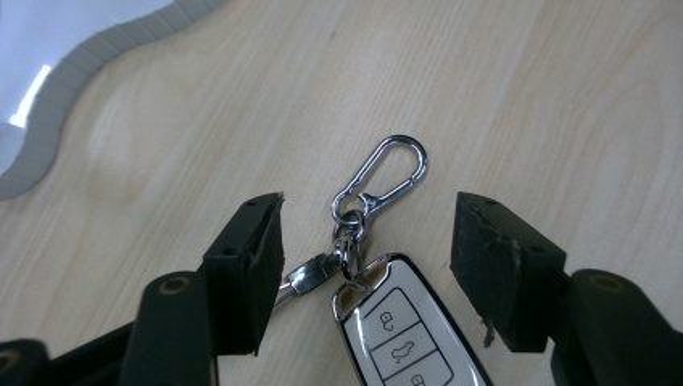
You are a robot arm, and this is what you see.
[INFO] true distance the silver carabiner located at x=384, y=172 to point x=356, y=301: 2.1 in
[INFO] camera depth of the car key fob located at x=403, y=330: 4.6 in
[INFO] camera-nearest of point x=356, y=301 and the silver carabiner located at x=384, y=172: Point x=356, y=301
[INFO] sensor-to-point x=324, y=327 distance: 5.4 in
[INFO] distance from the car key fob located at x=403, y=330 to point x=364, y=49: 4.6 in
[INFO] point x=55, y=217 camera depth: 6.4 in
